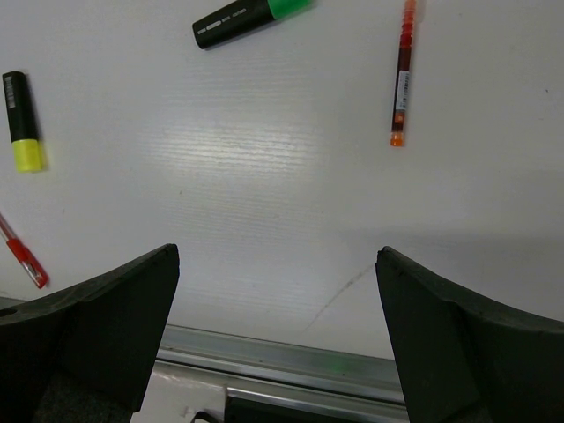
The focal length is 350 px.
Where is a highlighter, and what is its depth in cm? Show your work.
Position in the image: (22, 122)
Opposite edges: (15, 71), (29, 171)
Size in pixels = √((29 − 15)² + (171 − 71)²) = 101 px
Real size ≈ 10.5 cm
Depth = focal length × real size / size in pixels = 350 × 10.5 / 101 = 36.4 cm
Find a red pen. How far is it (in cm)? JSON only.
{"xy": [24, 256], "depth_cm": 38.8}
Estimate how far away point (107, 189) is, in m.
0.355
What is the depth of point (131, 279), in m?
0.107
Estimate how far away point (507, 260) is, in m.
0.271
